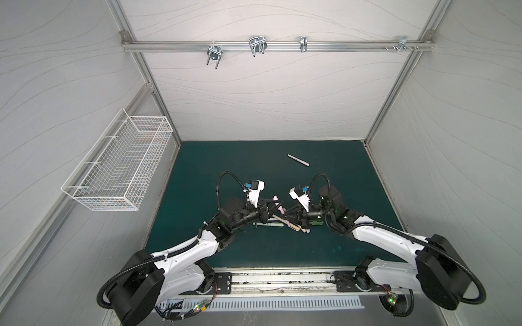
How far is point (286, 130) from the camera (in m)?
1.215
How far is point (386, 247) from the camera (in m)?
0.524
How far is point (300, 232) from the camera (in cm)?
87.8
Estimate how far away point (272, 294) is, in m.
0.735
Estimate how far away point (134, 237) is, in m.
0.842
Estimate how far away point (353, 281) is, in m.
0.754
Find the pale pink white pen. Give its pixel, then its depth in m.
(299, 159), 1.150 m
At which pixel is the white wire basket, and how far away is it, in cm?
(120, 165), 71.3 cm
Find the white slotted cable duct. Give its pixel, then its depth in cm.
(297, 302), 71.9 cm
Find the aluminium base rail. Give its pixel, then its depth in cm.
(254, 283), 76.3 cm
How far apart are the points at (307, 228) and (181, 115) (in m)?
0.903
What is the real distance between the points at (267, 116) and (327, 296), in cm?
88.4
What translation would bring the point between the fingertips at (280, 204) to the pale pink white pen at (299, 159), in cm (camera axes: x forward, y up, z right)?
40.8, 16.6, 13.6
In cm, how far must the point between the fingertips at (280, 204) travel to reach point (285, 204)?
1.7
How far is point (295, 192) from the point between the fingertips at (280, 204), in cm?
8.3
